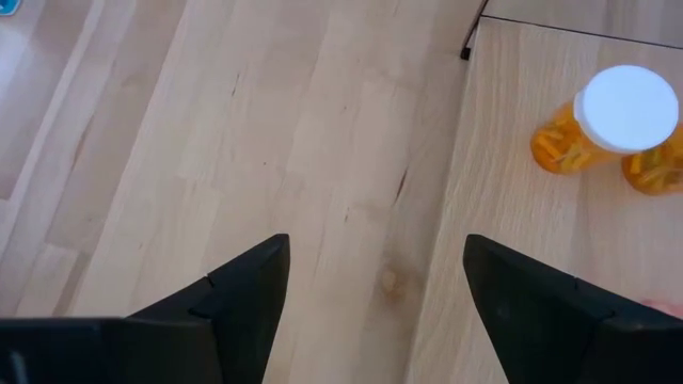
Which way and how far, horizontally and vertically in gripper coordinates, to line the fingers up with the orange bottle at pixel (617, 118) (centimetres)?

right 12.7 cm, then up 3.3 cm

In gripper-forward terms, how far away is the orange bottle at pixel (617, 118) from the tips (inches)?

3.1 in

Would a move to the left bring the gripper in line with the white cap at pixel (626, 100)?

no

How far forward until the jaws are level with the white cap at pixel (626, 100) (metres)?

0.083 m

